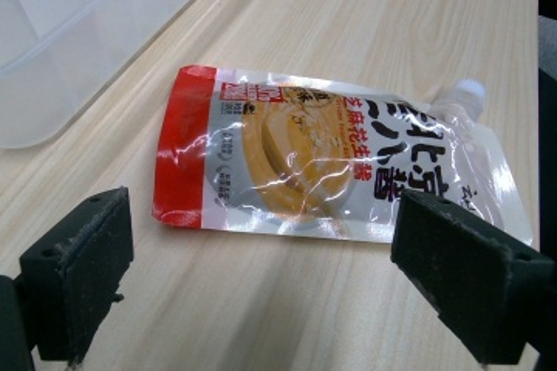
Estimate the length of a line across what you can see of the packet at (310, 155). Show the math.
True size ≈ 16.1 cm
Edge pixels: (159, 143), (507, 171)
Size in pixels = √((507 − 159)² + (171 − 143)²) = 349 px
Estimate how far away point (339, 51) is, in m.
0.207
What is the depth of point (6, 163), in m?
0.150
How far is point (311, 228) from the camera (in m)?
0.138
